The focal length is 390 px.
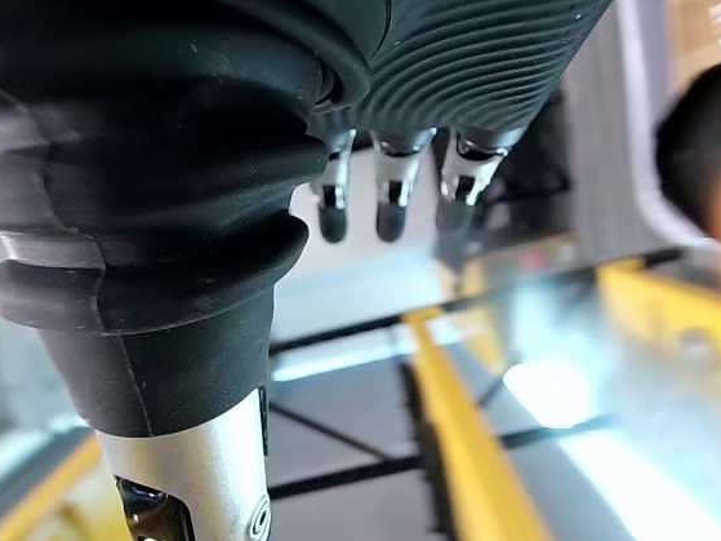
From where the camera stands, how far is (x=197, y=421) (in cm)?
7.5

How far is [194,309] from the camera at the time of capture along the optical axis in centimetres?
5.9

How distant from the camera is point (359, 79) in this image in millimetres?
67

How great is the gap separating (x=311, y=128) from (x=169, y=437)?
0.077 m

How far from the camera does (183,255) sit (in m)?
0.059

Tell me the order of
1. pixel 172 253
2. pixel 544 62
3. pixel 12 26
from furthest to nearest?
pixel 544 62 > pixel 172 253 > pixel 12 26

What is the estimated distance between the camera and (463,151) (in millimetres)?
159

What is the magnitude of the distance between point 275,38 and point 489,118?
0.237 feet

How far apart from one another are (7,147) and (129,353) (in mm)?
35

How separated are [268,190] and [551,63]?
67 mm

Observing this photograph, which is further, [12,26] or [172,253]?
[172,253]

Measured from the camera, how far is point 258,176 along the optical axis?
0.060m

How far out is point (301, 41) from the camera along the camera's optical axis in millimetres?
54

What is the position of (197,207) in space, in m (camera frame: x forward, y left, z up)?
(0.055, 0.023, 0.009)

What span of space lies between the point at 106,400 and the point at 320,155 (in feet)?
0.193

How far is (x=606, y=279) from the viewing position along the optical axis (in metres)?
0.903

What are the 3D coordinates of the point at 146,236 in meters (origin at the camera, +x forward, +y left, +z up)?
(0.055, 0.031, 0.005)

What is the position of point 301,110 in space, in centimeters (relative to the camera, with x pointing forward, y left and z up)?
(6.4, 1.0, 2.6)

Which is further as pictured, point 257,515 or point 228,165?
point 257,515

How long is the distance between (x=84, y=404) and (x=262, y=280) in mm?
41

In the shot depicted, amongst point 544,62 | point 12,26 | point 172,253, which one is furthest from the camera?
point 544,62

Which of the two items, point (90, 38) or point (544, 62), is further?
point (544, 62)

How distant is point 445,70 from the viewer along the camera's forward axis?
8.1 cm
